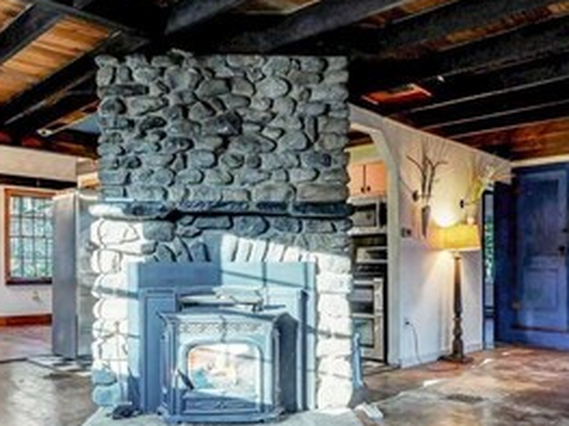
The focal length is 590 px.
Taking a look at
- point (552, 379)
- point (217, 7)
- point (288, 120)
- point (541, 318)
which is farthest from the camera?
point (541, 318)

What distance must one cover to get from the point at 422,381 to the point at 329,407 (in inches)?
65.0

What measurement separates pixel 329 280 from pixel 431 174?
3051 millimetres

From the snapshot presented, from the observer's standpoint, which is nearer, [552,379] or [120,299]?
[120,299]

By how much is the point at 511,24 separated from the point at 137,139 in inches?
109

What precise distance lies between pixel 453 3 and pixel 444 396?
3066mm

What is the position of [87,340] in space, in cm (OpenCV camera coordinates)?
(-224, 146, 640)

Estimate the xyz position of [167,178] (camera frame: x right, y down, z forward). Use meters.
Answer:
(-0.85, -0.23, 4.18)

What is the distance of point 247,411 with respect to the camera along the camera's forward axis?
3844mm

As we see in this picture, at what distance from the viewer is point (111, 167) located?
4.14 meters

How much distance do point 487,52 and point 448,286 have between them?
11.2 feet

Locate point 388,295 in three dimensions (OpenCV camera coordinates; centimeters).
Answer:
(110, 91, 637)

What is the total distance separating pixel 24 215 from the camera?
10236mm

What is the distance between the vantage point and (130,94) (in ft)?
14.0

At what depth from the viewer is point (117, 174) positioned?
13.6 ft

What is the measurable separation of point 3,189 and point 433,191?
723cm

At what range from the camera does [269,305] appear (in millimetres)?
4139

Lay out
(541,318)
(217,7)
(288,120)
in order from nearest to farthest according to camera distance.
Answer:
(217,7), (288,120), (541,318)

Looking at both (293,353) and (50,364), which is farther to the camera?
(50,364)

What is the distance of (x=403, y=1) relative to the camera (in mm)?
3536

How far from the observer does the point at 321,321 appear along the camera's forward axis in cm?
424

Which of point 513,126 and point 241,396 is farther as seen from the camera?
point 513,126

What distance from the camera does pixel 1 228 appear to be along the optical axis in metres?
9.83
